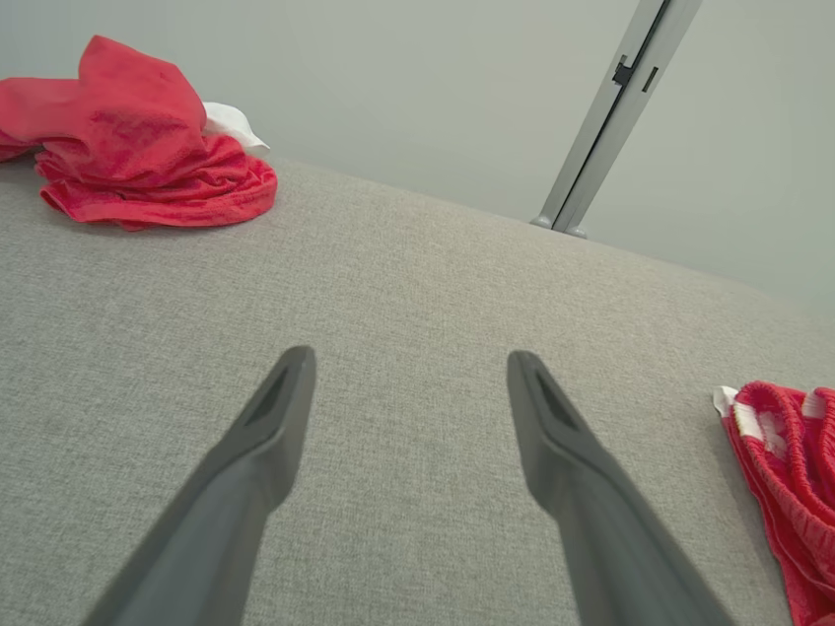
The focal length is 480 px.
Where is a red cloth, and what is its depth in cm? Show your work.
Position in the image: (135, 171)
Opposite edges: (73, 218), (139, 53)
Size in pixels = sqrt((139 - 73)^2 + (218 - 53)^2) = 178 px
Physical size: about 10.5 cm
Depth = focal length * physical size / size in pixels = 480 * 10.5 / 178 = 28.3 cm
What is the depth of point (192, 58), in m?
0.705
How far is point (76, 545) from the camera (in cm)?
17.0
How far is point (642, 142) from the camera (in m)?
0.749
